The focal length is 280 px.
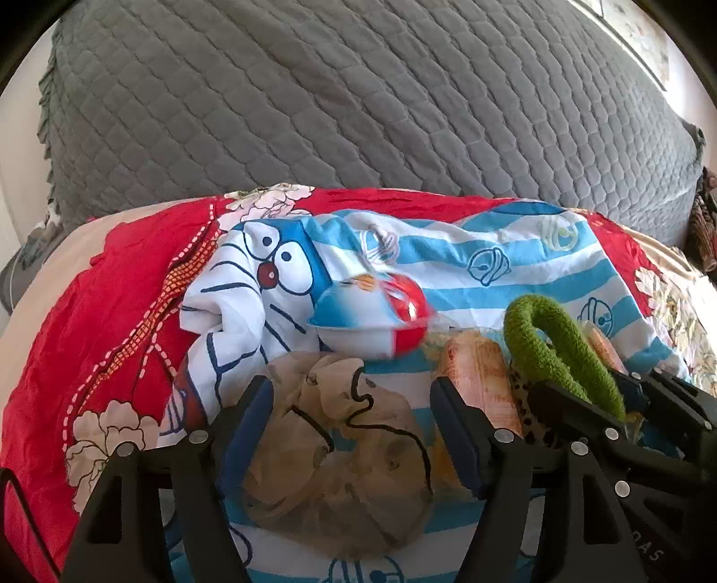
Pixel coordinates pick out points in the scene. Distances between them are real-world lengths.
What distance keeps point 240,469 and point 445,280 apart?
17.4cm

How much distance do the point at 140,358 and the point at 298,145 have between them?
0.332m

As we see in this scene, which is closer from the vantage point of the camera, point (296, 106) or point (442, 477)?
point (442, 477)

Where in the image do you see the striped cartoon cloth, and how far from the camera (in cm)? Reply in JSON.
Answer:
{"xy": [448, 268], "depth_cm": 19.1}

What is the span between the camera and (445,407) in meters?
0.093

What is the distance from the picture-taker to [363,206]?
283 mm

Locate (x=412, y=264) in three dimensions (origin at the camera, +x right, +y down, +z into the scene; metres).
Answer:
(0.041, -0.030, 0.191)

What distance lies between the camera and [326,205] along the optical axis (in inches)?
11.33

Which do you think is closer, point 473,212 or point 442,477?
point 442,477

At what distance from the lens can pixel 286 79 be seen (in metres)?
0.272

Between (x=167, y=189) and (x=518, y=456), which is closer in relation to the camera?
(x=518, y=456)

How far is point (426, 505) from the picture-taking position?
0.299ft

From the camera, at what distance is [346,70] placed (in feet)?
0.893

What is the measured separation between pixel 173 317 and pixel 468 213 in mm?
295

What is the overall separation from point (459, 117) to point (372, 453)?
0.435m

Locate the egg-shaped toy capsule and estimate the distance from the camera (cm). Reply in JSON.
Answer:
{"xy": [371, 316], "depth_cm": 13.2}

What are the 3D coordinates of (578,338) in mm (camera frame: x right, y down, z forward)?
(118, 16, 109)

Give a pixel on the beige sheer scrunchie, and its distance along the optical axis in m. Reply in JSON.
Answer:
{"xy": [340, 457], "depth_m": 0.097}

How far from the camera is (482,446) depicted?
6.8 cm

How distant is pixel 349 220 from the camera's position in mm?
186
